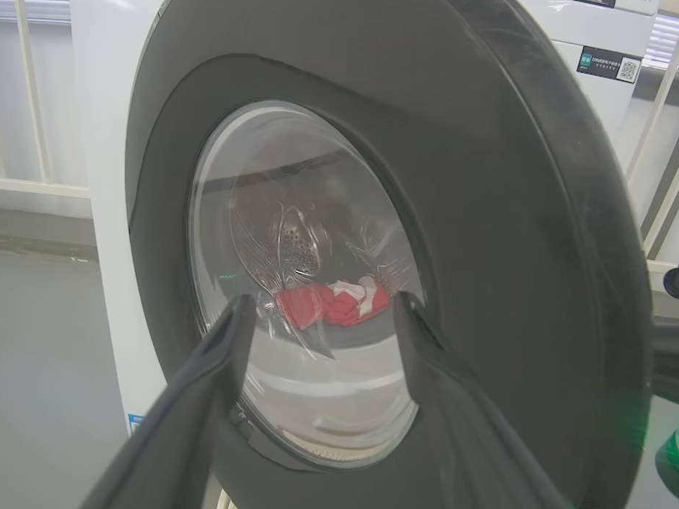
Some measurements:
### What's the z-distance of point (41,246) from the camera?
116.6 cm

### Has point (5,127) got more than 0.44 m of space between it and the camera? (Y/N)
Y

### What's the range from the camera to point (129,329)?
46.8 cm

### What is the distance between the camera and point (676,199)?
125.4 cm

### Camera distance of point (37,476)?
54.2 cm

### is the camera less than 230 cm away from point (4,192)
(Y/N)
Y

